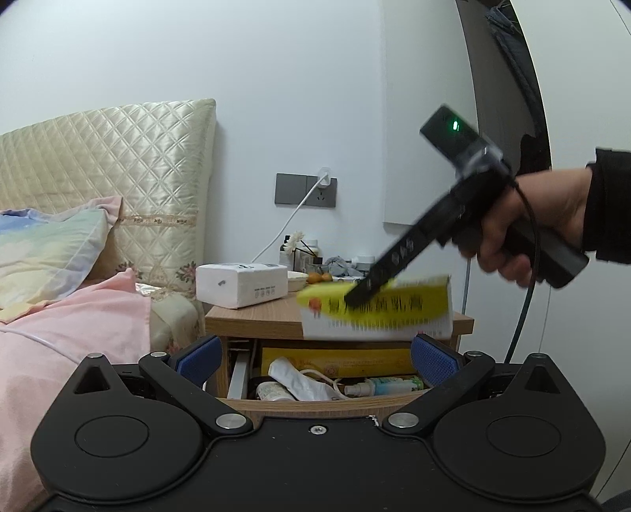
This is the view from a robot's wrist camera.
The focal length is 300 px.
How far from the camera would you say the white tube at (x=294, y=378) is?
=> ~379 mm
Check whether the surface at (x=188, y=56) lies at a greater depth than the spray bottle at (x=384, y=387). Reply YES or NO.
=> YES
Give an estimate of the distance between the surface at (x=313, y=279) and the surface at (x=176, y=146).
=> ~474 mm
